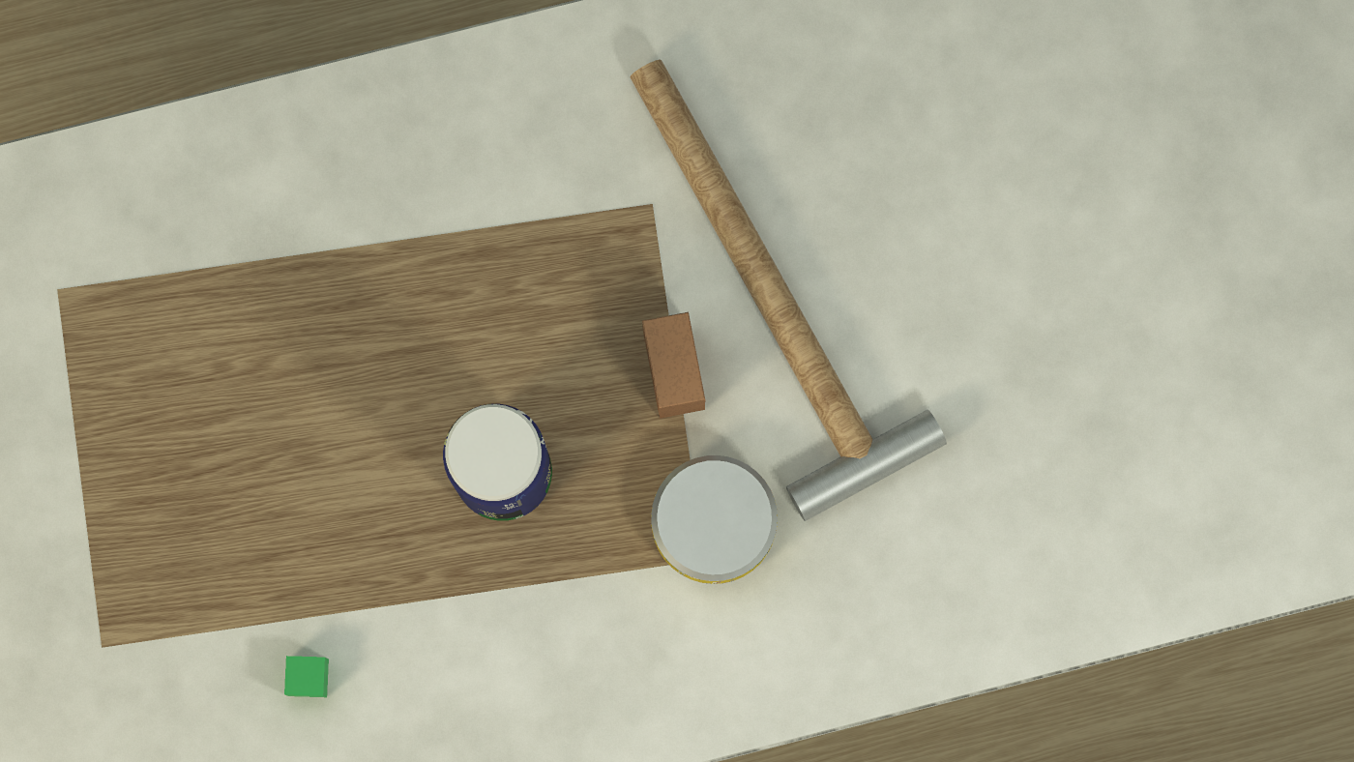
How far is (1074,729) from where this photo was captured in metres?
3.24

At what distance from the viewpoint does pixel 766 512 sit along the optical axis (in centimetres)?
235.2

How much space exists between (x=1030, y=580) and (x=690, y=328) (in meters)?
0.29

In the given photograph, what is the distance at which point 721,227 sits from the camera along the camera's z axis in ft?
7.85

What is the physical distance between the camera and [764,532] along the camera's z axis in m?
2.35

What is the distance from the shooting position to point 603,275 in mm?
2409

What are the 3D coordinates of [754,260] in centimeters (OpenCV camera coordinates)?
(5.3, -8.2, 238.5)

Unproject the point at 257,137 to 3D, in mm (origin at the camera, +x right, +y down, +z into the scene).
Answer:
(-290, -168, 2422)

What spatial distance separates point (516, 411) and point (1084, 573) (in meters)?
0.41

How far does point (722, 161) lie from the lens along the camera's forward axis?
2.42 m

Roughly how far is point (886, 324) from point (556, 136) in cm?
26.2

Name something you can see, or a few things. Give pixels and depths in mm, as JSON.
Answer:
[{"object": "box", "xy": [673, 365], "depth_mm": 2341}, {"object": "jar", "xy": [497, 461], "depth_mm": 2259}]

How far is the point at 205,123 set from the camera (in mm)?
2424

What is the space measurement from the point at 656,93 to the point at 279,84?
0.26 m

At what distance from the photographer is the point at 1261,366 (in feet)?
7.88
